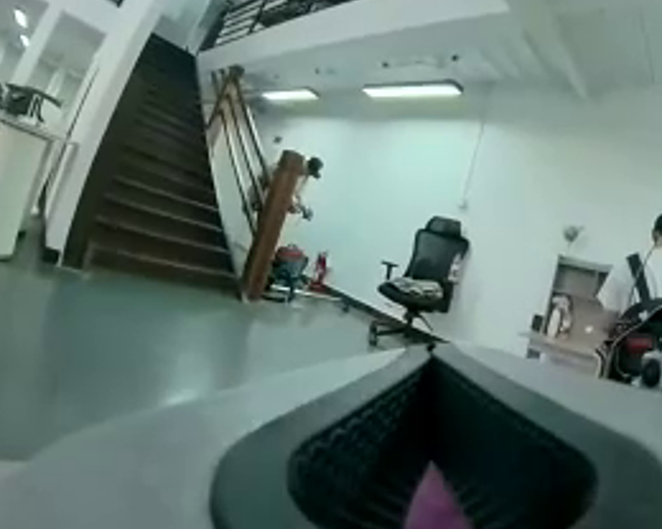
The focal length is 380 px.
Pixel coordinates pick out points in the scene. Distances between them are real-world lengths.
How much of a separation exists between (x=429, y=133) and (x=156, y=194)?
9.003ft

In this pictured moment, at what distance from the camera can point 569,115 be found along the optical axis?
2687 mm

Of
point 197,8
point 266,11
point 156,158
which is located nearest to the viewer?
point 156,158

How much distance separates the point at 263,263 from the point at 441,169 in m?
1.916

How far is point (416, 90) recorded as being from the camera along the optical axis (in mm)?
3255

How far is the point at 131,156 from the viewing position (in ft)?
11.712

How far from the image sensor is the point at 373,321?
394.8 cm

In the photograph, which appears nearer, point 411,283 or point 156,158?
point 411,283

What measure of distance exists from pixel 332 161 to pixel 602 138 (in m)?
3.220

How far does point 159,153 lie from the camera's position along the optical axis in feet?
12.729

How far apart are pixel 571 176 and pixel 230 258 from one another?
10.069 feet

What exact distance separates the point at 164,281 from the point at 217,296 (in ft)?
1.417

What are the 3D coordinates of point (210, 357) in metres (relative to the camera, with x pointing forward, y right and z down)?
(2.070, -0.621, 0.483)

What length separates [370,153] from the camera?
14.333 ft

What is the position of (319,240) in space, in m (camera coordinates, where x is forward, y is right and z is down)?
(4.791, -0.144, -0.288)

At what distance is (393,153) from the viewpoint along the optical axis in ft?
13.526

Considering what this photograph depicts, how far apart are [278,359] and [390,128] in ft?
9.704

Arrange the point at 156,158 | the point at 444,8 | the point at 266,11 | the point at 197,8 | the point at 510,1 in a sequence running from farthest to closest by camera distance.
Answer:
the point at 197,8, the point at 266,11, the point at 156,158, the point at 444,8, the point at 510,1

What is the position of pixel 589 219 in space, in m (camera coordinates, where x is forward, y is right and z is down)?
(2.543, 1.988, -0.266)

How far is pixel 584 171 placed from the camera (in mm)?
2585

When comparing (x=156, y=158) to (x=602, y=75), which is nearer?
(x=602, y=75)

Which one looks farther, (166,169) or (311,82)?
(311,82)

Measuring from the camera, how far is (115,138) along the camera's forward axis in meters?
2.427
